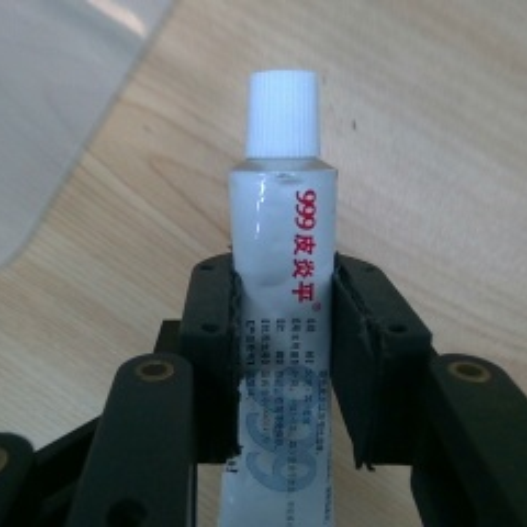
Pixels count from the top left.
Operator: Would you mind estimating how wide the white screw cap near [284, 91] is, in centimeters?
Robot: 1.3 centimeters
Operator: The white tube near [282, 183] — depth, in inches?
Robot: 3.5 inches
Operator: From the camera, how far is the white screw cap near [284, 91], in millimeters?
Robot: 91 millimeters
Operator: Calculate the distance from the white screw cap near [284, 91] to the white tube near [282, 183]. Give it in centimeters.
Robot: 1.8 centimeters
